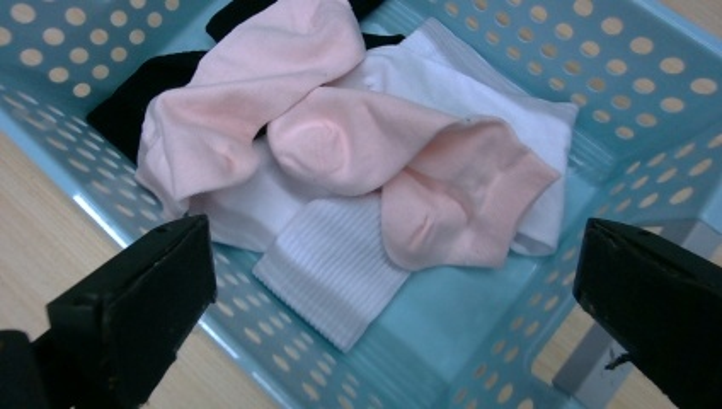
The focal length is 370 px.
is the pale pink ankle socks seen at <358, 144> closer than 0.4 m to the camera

Yes.

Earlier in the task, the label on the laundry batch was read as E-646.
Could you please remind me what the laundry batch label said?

E-646

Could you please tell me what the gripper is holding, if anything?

The gripper is not holding anything.

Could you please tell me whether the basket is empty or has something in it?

It has items in it

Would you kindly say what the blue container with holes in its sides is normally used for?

Holding laundry or other items

